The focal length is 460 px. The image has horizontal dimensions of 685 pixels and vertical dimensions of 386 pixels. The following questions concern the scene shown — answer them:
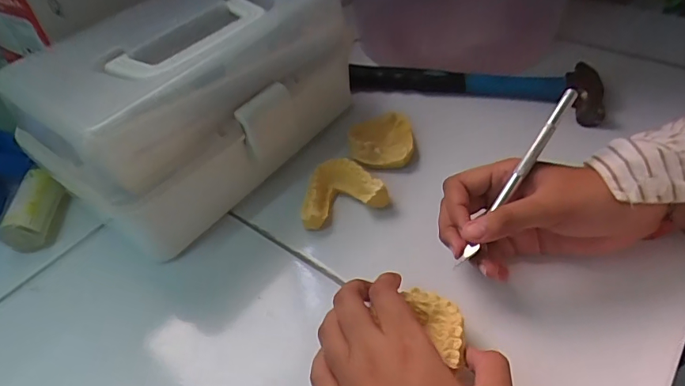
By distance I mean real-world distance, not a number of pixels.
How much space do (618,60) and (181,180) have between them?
16.73 inches

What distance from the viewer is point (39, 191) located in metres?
0.381

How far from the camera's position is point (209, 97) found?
12.85 inches

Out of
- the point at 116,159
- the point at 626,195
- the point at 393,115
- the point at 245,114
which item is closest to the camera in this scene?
the point at 626,195

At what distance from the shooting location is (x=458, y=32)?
442mm

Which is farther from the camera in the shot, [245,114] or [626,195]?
[245,114]

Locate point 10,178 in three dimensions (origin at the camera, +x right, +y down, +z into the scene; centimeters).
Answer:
(-30.3, -1.3, 42.0)

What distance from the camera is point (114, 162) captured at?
11.92 inches

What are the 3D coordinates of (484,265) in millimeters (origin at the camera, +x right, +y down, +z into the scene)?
(89, 46, 289)

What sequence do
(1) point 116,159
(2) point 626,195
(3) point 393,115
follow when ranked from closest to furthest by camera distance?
1. (2) point 626,195
2. (1) point 116,159
3. (3) point 393,115

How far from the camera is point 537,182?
28.9cm

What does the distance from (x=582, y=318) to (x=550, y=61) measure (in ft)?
1.007

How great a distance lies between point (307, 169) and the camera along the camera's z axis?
440 millimetres

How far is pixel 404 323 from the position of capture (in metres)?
0.250

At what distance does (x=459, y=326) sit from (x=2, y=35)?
42.7 centimetres

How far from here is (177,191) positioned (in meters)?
0.334

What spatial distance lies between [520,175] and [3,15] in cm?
40.6

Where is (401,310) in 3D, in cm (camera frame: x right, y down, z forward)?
(3.3, 6.6, 25.8)

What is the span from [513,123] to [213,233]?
1.001ft

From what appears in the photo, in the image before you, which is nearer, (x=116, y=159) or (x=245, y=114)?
(x=116, y=159)

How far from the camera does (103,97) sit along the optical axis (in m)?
0.332

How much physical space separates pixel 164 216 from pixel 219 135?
7.3 centimetres
